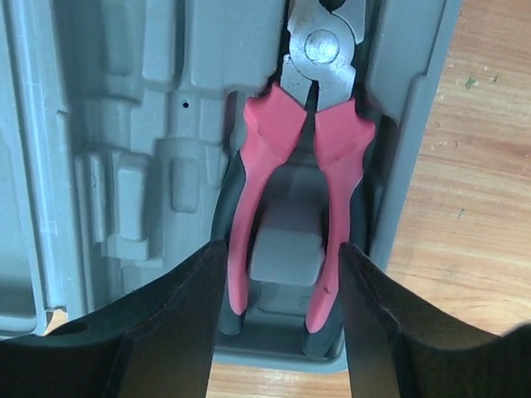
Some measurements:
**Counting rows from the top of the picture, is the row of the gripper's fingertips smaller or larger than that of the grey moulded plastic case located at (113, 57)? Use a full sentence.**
The row number is larger for the gripper's fingertips.

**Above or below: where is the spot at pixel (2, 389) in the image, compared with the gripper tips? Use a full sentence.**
In the image, the spot at pixel (2, 389) is below the gripper tips.

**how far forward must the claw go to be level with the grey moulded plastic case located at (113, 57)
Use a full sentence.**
Moving straight along its axis, the tool tip reaches the level of the grey moulded plastic case after 0.047 metres.

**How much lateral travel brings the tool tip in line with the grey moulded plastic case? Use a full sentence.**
Lining my fingers up with the grey moulded plastic case takes a sideways move of 0.057 metres to the left.

